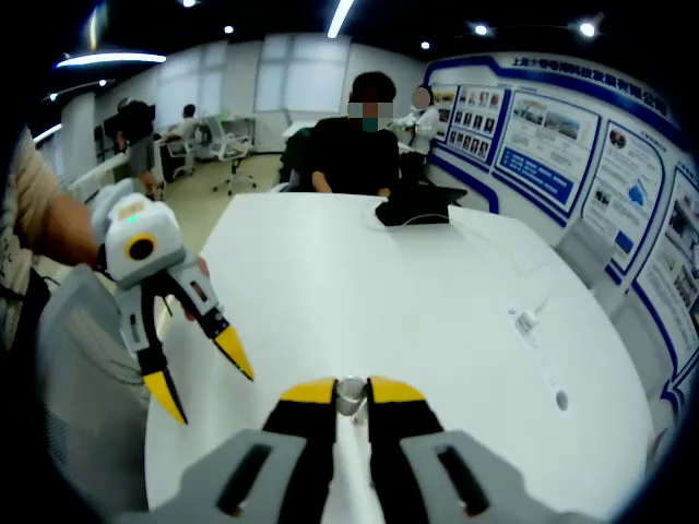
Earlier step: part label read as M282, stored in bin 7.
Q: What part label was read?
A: The part label read was M282.
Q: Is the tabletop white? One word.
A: Yes
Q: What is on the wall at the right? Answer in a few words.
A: Blue and white display boards
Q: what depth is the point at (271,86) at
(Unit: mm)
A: roughly 3001 mm
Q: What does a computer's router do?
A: A router passes data between networks, such as a home network and the internet.
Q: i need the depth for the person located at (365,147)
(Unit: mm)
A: roughly 943 mm
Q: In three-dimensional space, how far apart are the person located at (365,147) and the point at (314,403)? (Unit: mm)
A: roughly 1061 mm
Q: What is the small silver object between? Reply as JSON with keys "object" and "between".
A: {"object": "small silver object", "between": "yellow-tipped gripper fingers"}
